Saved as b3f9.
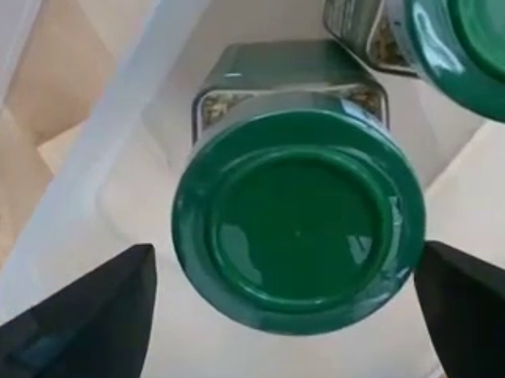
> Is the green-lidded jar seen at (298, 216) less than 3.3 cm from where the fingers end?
yes
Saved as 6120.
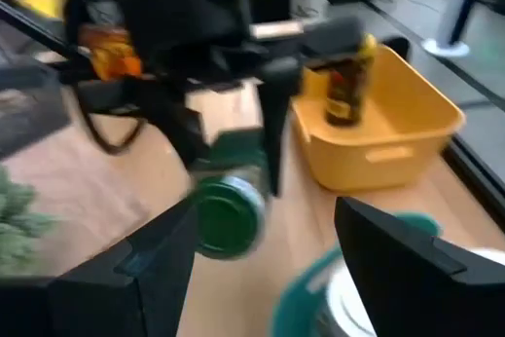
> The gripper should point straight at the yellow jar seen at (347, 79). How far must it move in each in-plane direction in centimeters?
right: 12.9, up: 1.3
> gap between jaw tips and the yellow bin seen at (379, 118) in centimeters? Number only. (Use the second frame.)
37.9
